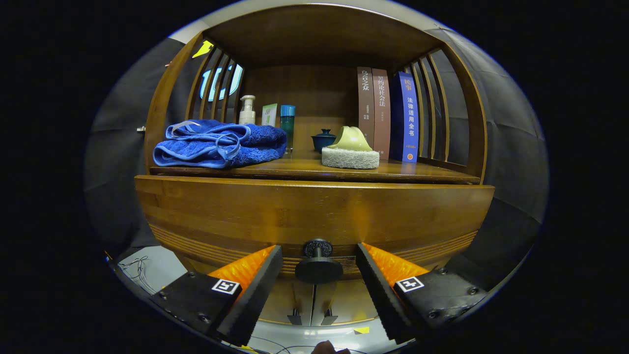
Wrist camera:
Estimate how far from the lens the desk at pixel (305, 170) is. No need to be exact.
0.15 metres
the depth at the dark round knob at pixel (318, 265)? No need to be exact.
0.11 metres
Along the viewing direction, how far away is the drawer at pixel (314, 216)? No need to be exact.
0.13 metres
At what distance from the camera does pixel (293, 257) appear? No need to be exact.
0.14 metres
